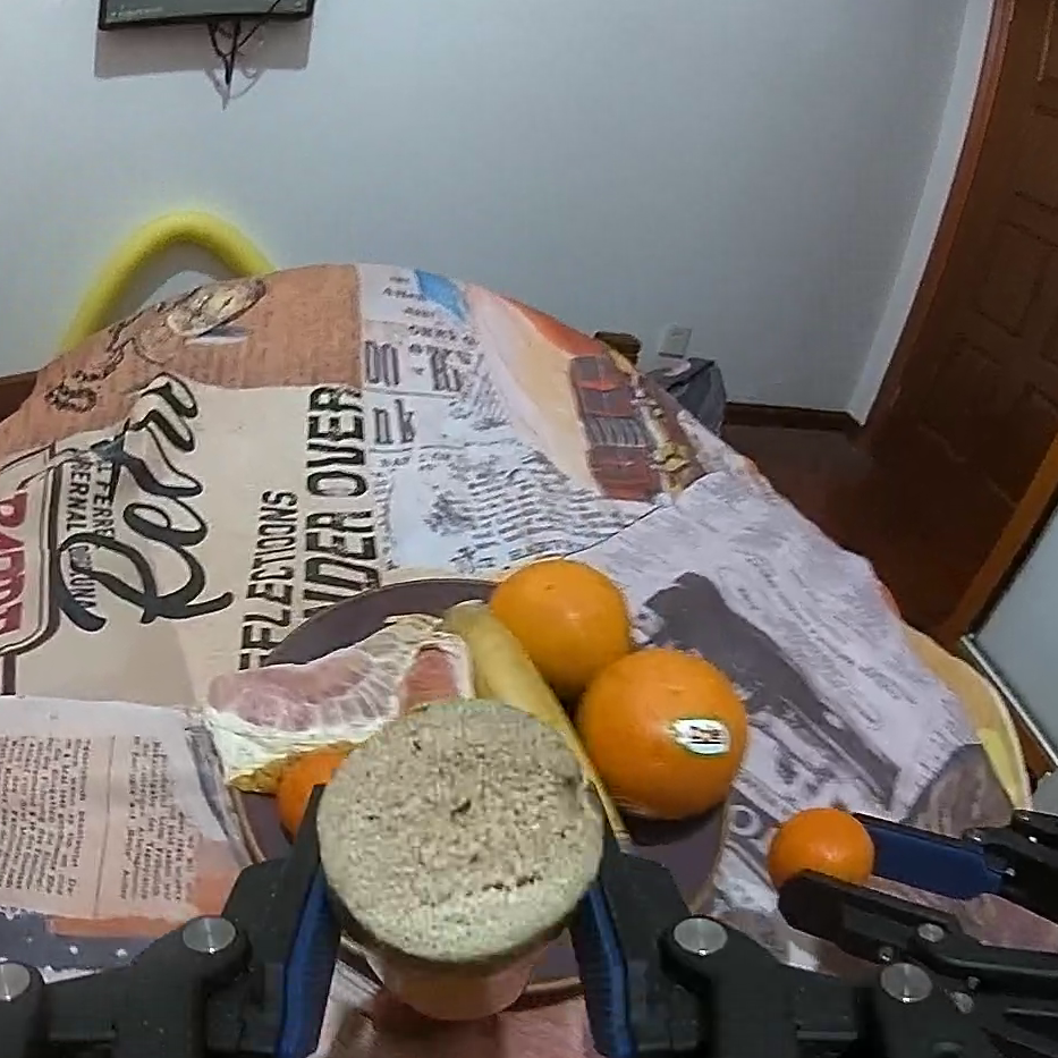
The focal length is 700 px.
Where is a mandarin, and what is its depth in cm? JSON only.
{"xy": [661, 721], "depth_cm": 23.4}
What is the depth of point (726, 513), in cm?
46.5
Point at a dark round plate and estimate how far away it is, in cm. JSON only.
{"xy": [686, 849], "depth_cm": 24.6}
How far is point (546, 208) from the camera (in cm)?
136.6
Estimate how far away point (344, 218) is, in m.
1.25
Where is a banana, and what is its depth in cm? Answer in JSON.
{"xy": [504, 676], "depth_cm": 24.6}
